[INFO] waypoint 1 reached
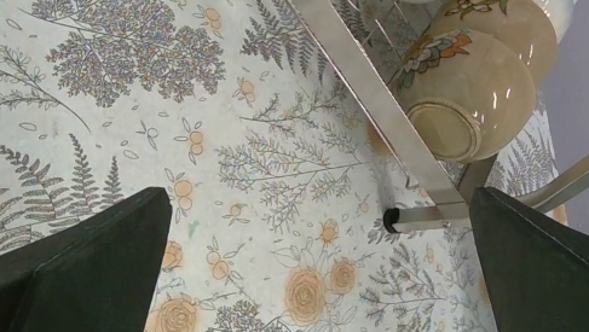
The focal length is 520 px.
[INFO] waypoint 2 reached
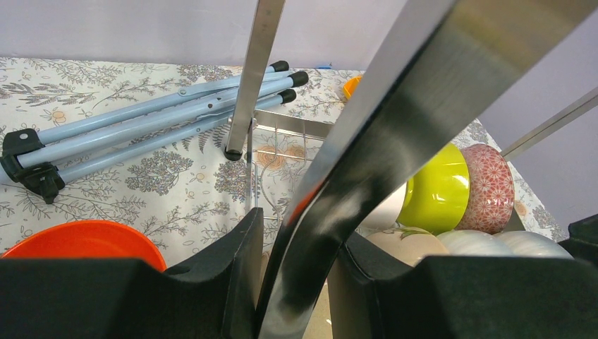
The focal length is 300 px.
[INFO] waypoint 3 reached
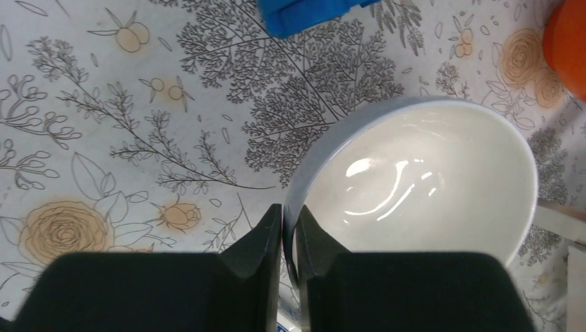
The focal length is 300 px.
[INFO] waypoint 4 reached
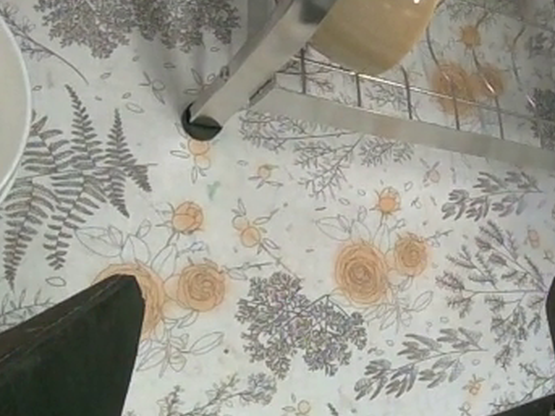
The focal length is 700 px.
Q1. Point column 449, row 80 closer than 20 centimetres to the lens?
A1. No.

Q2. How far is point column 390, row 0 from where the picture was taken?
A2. 34.2 centimetres.

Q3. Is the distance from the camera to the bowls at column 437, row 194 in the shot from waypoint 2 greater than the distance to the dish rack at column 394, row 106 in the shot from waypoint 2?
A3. Yes.

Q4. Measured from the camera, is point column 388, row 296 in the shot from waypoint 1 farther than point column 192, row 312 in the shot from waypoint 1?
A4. Yes.

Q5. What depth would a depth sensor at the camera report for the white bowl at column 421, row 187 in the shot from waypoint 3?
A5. 17.4 centimetres.

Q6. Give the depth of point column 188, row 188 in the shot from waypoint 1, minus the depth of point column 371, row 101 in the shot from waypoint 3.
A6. 17.3 centimetres.

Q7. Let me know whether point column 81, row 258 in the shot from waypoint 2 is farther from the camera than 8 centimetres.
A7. No.

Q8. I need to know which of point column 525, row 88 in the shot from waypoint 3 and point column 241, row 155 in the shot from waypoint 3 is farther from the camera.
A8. Point column 525, row 88 in the shot from waypoint 3.

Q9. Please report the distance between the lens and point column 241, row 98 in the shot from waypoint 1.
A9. 39.1 centimetres.

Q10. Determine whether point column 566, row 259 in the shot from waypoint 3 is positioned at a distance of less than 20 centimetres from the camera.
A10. No.

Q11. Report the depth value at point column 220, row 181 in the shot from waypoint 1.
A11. 37.1 centimetres.

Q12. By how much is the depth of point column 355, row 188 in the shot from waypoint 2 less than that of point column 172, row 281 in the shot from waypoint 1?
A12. 26.7 centimetres.

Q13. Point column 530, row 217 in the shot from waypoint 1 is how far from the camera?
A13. 11.2 centimetres.

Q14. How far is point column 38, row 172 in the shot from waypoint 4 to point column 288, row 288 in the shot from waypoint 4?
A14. 15.0 centimetres.

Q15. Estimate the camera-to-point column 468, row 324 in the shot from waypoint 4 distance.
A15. 46.4 centimetres.

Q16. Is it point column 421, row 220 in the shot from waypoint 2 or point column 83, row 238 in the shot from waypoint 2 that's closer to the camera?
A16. Point column 83, row 238 in the shot from waypoint 2.

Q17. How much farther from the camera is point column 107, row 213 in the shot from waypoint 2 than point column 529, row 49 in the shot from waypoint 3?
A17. 10.0 centimetres.

